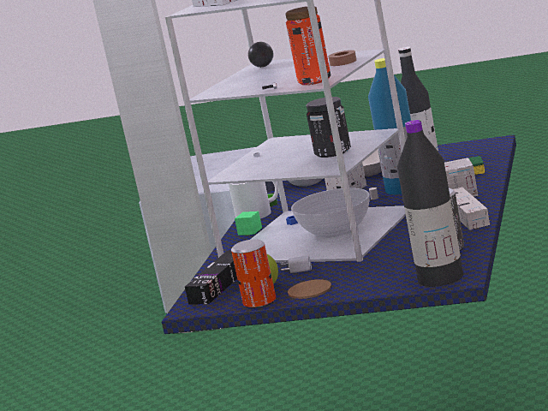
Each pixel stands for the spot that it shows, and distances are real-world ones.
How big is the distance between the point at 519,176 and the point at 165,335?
1617 mm

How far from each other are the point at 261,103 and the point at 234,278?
1.628 feet

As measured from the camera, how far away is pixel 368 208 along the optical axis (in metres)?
3.184

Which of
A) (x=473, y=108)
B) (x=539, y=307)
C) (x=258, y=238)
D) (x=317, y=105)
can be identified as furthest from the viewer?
(x=473, y=108)

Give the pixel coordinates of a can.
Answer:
(253,273)

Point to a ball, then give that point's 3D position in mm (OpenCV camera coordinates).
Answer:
(260,54), at (-29, -331, 3080)

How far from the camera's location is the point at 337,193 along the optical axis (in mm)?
3131

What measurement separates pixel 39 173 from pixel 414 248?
452.2 cm

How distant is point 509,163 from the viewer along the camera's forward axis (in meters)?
3.343

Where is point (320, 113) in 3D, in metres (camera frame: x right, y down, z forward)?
(0.098, -0.193, 2.944)

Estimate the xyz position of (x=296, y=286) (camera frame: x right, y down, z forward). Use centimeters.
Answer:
(4.5, 16.1, 279.1)

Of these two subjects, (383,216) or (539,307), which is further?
(539,307)

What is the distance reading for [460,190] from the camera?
3.065 m

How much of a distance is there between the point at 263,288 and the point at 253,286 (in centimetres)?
1.9

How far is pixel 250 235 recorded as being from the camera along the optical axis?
10.458 ft

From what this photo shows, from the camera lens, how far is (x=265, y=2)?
279.3cm

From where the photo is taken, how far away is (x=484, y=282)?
2620 mm

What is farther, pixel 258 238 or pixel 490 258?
pixel 258 238

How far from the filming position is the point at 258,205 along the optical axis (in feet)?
10.772
